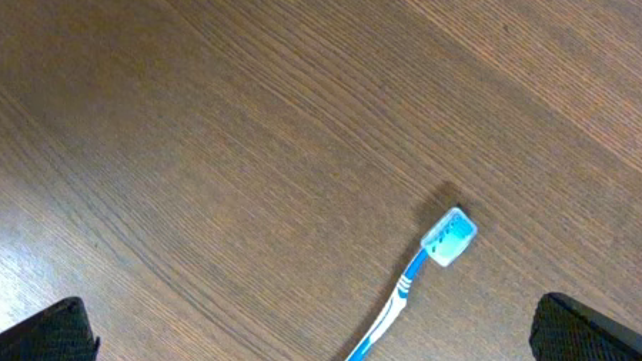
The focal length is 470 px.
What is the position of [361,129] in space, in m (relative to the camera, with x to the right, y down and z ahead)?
(0.029, -0.037, 0.333)

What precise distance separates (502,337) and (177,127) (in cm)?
28.0

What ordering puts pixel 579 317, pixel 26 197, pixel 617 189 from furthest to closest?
pixel 26 197
pixel 617 189
pixel 579 317

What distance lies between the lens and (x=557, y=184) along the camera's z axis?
12.80 inches

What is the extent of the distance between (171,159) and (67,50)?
117 mm

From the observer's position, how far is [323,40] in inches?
13.07

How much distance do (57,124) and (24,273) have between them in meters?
0.117

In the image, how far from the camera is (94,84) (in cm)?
34.6

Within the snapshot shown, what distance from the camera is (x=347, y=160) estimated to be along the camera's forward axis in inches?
13.18

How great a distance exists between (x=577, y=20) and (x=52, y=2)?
0.388 meters

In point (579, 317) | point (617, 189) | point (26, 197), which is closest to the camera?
point (579, 317)

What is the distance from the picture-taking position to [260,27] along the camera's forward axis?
0.335 meters

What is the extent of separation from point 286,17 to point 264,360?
252 millimetres

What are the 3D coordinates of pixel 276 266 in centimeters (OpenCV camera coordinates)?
(-3.3, 6.2, 34.2)

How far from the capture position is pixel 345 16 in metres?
0.330

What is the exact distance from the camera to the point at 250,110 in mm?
338

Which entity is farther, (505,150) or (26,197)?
(26,197)

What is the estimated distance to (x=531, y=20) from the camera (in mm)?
321

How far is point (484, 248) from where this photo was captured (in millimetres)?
331

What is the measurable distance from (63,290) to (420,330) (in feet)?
0.884

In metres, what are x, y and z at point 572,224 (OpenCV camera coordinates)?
(0.176, 0.031, 0.326)

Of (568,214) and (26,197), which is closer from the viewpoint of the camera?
(568,214)

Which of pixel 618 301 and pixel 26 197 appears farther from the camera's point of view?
pixel 26 197
